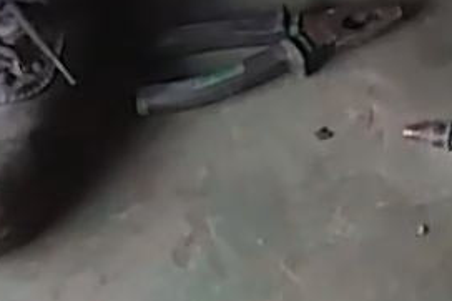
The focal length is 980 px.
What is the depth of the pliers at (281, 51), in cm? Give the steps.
Edge pixels: (141, 84), (404, 17)
True size across the view: about 17.5 cm
Apparent size = sqrt((404 - 141)^2 + (84 - 17)^2) = 271 px
Depth = focal length * true size / apparent size = 980 * 17.5 / 271 = 63.3 cm
